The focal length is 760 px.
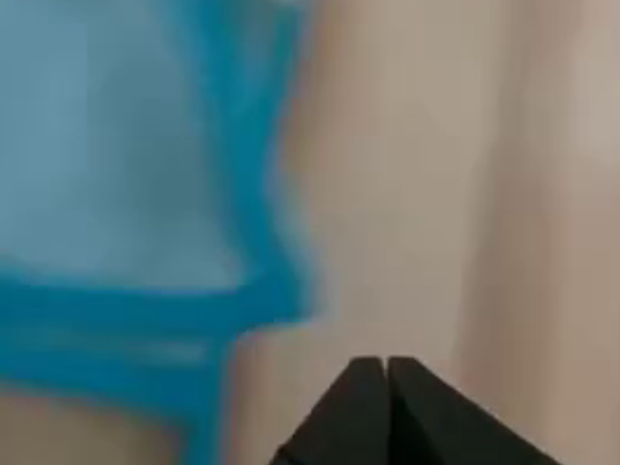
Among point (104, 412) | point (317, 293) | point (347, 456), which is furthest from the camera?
point (317, 293)

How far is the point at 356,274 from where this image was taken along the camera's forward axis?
14.0 cm

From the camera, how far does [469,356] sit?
0.15 metres

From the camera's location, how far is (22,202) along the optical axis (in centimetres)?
11.4

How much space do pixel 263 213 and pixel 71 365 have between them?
4.1 centimetres

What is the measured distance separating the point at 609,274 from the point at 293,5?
92mm

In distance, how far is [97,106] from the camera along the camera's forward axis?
0.400ft

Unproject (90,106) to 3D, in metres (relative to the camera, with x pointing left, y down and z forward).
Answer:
(0.035, -0.020, 0.122)

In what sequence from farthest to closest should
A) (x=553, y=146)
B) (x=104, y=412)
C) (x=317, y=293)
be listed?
(x=553, y=146)
(x=317, y=293)
(x=104, y=412)

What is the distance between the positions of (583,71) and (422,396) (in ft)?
0.38

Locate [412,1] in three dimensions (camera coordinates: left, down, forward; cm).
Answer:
(-2.1, -4.7, 15.5)

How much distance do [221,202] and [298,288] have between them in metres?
0.02

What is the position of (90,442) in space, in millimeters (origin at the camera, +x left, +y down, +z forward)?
(33, 32, 113)

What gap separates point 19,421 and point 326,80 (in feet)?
0.26

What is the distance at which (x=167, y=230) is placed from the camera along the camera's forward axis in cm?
12.3

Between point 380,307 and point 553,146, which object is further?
point 553,146

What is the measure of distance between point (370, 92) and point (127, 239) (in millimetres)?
56

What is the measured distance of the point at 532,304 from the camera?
159 mm

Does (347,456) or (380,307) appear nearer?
(347,456)

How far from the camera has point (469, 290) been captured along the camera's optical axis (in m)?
0.15

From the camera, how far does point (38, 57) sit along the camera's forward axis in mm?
119

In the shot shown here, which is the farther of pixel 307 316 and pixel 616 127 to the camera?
pixel 616 127

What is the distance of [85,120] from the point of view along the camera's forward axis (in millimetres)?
121
